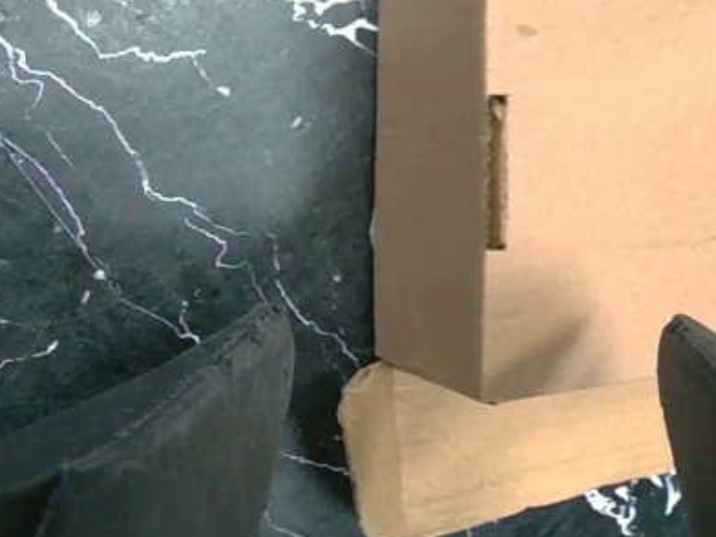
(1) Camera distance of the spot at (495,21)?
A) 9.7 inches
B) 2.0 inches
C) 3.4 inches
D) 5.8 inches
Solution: D) 5.8 inches
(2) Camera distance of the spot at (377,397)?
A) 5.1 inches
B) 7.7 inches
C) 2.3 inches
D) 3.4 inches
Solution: B) 7.7 inches
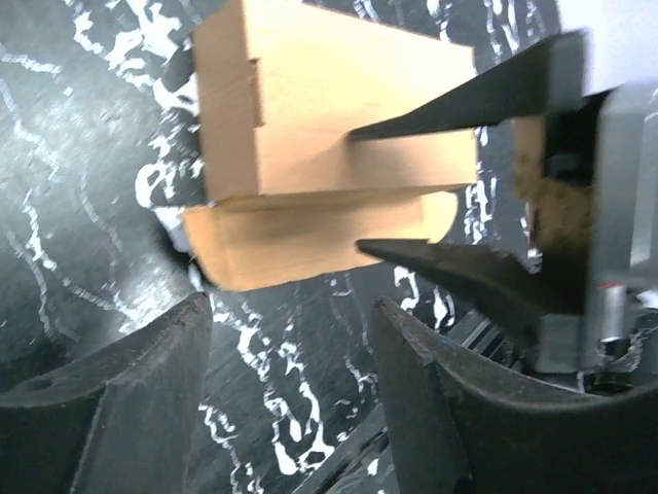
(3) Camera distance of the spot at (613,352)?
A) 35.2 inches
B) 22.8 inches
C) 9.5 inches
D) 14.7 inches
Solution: D) 14.7 inches
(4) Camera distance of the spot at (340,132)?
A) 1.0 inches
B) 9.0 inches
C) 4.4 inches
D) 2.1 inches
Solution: B) 9.0 inches
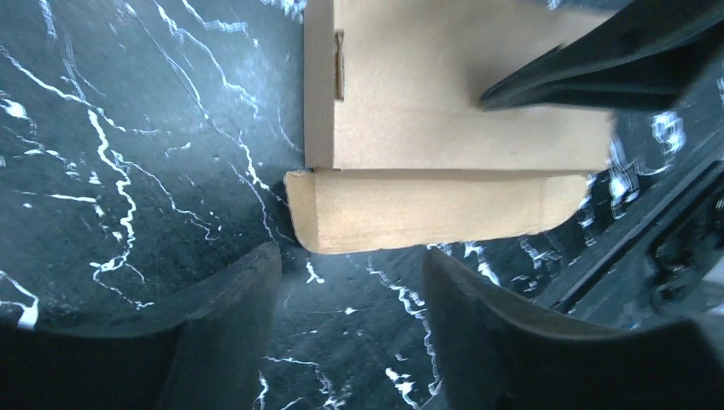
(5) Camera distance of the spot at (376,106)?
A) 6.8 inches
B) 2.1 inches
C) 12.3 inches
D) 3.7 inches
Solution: A) 6.8 inches
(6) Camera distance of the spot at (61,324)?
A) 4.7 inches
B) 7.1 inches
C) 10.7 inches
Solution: B) 7.1 inches
